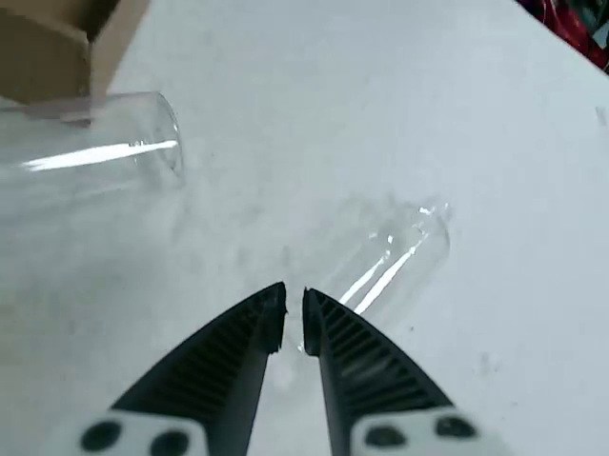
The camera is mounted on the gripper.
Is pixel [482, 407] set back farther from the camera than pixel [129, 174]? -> Yep.
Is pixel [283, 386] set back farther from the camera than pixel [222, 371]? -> Yep.
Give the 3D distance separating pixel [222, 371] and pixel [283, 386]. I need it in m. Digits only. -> 0.120
